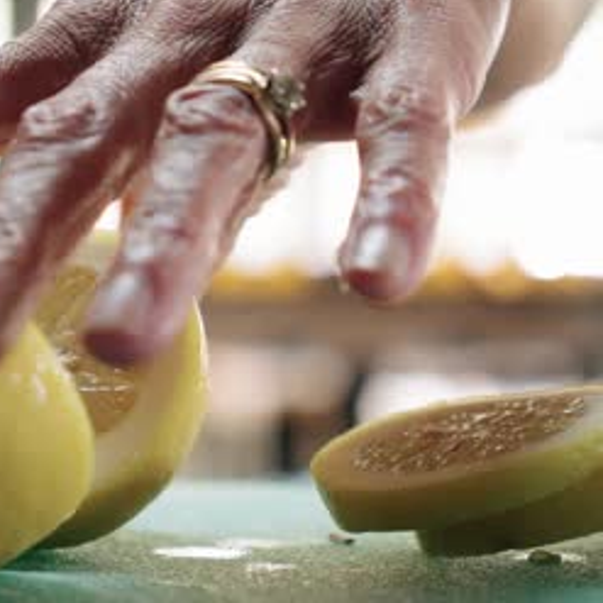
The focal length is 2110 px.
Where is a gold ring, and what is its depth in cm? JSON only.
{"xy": [264, 101], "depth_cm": 41.0}
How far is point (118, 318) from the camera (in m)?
0.338
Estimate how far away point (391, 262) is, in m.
0.363
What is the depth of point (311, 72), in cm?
42.9
